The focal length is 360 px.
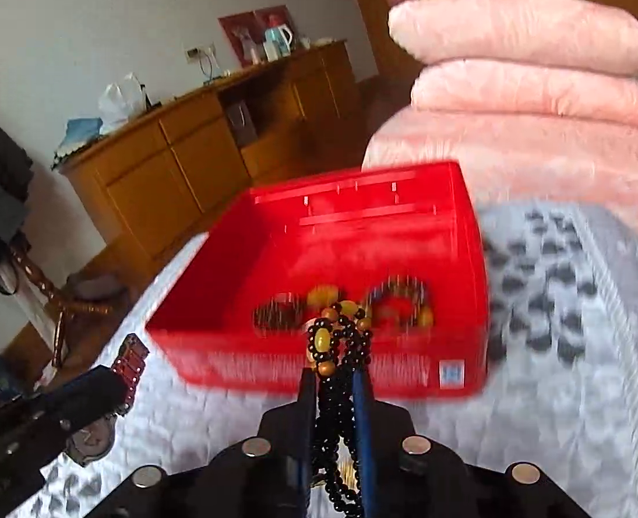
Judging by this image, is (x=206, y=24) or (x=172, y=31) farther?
(x=206, y=24)

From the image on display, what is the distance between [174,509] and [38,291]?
176.2cm

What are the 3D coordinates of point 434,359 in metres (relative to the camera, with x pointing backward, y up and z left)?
(-0.183, -0.054, -0.063)

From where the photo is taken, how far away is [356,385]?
106 mm

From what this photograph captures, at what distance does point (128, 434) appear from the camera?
0.833ft

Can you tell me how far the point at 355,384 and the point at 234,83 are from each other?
1986 millimetres

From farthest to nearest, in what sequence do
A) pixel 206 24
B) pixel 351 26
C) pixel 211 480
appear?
1. pixel 351 26
2. pixel 206 24
3. pixel 211 480

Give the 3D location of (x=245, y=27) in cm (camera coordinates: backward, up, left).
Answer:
(-226.1, 175.5, 56.6)

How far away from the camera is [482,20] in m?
0.615

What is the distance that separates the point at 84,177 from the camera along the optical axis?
136.0 cm

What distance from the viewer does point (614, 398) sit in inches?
6.16

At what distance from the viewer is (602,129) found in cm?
57.3

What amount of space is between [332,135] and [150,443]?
239.8cm

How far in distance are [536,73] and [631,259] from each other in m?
0.618

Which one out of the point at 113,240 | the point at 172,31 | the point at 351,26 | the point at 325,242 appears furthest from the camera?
the point at 351,26

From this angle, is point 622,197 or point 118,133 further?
point 118,133

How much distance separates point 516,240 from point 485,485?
0.294 metres

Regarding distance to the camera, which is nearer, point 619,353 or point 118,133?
point 619,353

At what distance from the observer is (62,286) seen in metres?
1.557

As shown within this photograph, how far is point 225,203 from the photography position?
6.026 feet

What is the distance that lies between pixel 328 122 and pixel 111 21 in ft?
5.460

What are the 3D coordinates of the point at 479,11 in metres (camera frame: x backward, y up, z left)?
(-0.610, 0.573, -0.352)

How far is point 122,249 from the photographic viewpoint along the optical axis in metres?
1.630
